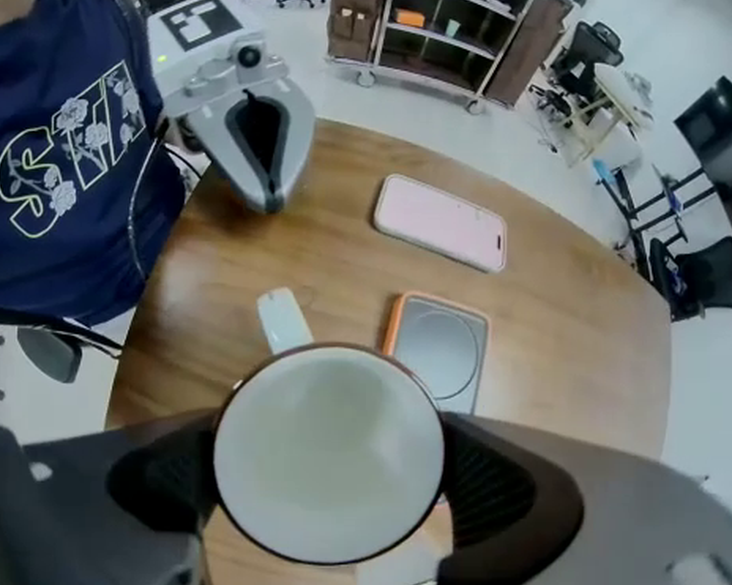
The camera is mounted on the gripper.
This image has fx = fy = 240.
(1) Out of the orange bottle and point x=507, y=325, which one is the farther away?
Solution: I can't see the orange bottle here.
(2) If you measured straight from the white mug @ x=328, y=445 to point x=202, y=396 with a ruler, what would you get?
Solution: roughly 18.0 cm
